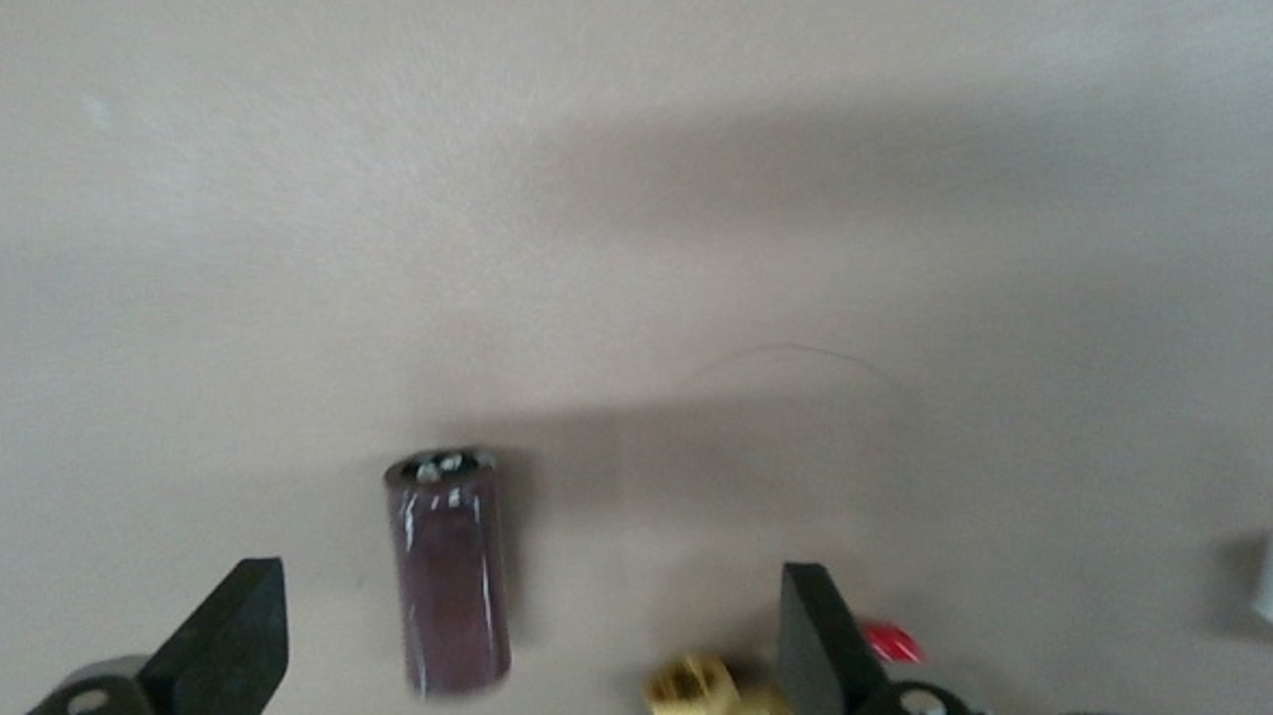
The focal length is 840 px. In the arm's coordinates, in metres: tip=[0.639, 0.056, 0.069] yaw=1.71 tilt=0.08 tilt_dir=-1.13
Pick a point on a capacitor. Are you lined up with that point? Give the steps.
Capacitor: at (449, 573)
Spot straight below the gripper: (570, 481)
Error right in the picture ≈ -0.030 m
Error up in the picture ≈ -0.018 m
Picture right, in the arm's axes = (cos(yaw), sin(yaw)) = (cos(1.71), sin(1.71)) = (-0.139, 0.990)
Picture up, in the arm's axes = (-sin(yaw), cos(yaw)) = (-0.990, -0.139)
Move = error right × picture right + error up × picture up = -0.030 × (-0.139, 0.990) + (-0.018) × (-0.990, -0.139) = (0.022, -0.027) m
New position = tip + move = (0.639, 0.056) + (0.022, -0.027) = (0.661, 0.029) m
Length of the move = √(0.022² + (-0.027)²) = 0.035 m
Lined up (within 0.02 m)? 0.035 ≥ 0.02, so no
